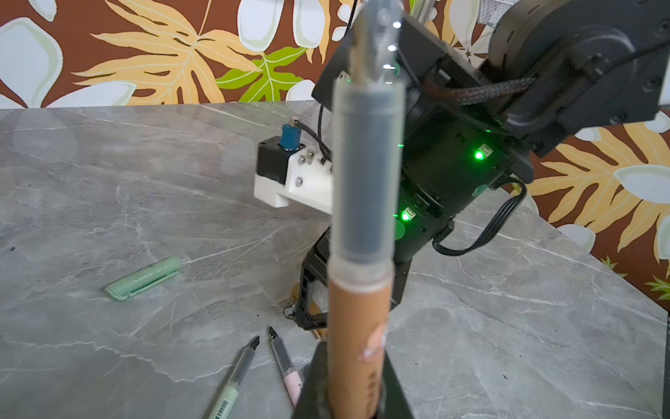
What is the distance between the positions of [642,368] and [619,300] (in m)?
0.121

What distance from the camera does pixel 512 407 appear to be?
1.030 feet

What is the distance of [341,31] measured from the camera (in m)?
0.642

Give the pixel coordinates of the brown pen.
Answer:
[361,246]

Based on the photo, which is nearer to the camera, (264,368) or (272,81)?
(264,368)

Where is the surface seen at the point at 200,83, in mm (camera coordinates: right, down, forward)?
(-227, -200, 530)

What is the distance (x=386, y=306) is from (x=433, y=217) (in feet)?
0.515

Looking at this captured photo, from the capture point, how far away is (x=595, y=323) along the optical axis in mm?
440

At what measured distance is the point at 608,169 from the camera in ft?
1.857

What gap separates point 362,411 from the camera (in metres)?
0.068

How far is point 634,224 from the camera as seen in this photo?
0.561m

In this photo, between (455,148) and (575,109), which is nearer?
(575,109)

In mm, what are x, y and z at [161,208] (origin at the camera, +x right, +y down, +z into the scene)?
(-192, -3, 360)

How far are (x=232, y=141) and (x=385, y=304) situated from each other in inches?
18.80

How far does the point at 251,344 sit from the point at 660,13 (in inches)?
12.63

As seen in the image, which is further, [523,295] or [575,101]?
[523,295]

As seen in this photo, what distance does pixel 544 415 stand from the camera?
31.9 cm

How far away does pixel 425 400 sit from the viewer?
29.5cm
